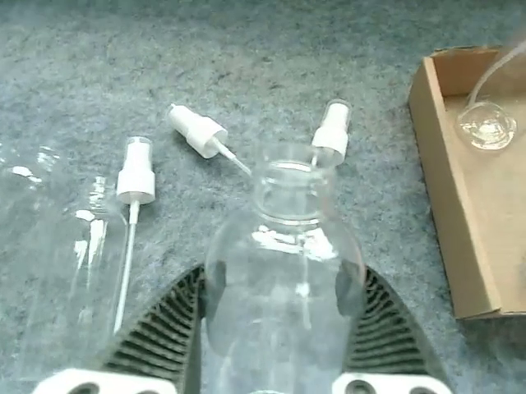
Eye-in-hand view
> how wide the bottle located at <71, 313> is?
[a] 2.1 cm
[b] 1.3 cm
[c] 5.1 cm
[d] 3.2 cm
[c] 5.1 cm
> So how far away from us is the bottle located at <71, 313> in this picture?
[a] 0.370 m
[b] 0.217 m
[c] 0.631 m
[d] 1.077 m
[b] 0.217 m
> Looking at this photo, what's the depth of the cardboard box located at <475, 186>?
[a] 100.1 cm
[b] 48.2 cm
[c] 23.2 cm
[c] 23.2 cm
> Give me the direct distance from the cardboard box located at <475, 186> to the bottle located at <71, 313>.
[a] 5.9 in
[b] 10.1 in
[b] 10.1 in
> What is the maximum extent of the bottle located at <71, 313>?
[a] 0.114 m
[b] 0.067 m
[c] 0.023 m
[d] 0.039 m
[a] 0.114 m
